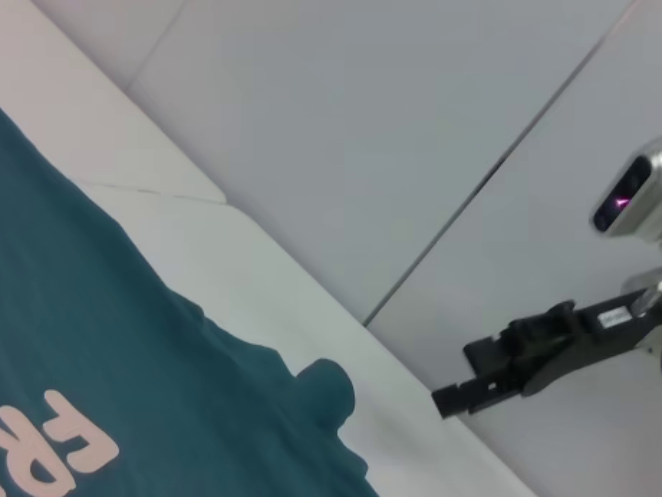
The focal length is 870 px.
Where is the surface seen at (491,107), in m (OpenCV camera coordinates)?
(0.152, -0.134, 0.830)

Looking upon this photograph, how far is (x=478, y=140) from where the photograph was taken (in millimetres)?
837

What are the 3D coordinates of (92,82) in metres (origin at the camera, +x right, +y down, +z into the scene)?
(-0.248, -0.173, 0.924)

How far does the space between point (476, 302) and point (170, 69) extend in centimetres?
41.4

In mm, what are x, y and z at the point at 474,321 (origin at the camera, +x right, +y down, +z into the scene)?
(140, 71, 849)

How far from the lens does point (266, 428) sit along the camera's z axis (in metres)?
0.519

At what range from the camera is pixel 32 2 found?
1.010 m

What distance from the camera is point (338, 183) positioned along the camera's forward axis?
0.892 meters

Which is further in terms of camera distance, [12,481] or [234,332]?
[234,332]

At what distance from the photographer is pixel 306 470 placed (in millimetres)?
513

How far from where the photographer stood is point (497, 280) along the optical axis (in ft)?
2.752

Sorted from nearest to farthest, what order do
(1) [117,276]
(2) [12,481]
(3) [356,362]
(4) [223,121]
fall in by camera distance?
(2) [12,481] < (1) [117,276] < (3) [356,362] < (4) [223,121]

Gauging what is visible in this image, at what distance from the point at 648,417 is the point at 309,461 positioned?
1.324 ft

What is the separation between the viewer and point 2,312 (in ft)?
1.479

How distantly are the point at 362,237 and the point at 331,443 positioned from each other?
1.182 ft

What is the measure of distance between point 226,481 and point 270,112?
20.62 inches

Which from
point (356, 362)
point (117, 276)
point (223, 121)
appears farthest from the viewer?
point (223, 121)

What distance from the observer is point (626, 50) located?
0.785m

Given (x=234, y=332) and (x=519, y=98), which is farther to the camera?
(x=519, y=98)

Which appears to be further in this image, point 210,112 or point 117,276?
point 210,112

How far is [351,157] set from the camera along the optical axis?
0.885m

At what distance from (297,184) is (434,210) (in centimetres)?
14.8

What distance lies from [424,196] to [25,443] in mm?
546
